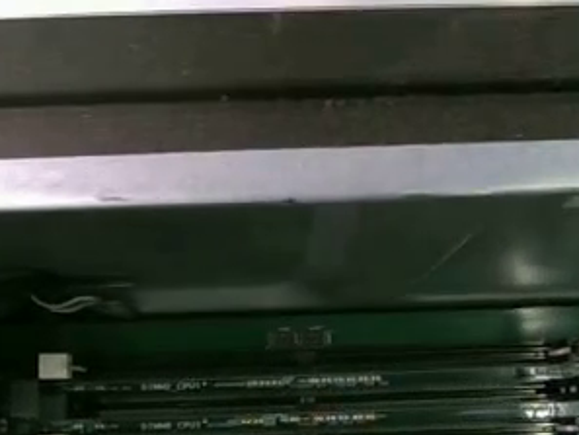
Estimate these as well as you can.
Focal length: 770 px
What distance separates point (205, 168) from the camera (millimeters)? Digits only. 72
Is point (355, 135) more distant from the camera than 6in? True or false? false
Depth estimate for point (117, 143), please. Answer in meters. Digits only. 0.072
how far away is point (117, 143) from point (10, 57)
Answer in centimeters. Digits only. 1.3
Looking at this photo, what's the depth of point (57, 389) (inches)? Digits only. 7.9
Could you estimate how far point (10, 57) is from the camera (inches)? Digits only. 2.9
